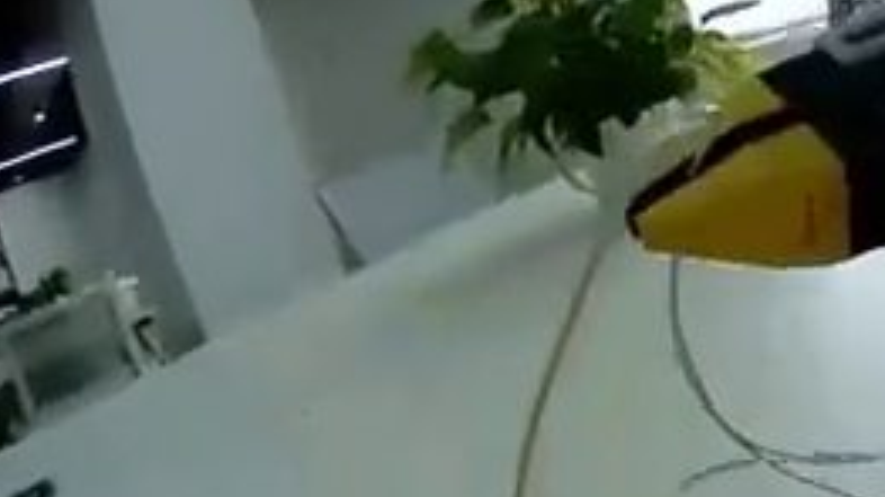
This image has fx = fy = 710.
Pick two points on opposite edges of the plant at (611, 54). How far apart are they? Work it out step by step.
True size: about 43.4 cm
Endpoints: (414, 83), (728, 38)
Size in the image = sqrt((728 - 414)^2 + (83 - 38)^2) = 317 px
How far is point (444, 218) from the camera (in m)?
1.615
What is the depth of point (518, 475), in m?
0.360
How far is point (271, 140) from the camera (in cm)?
302.7
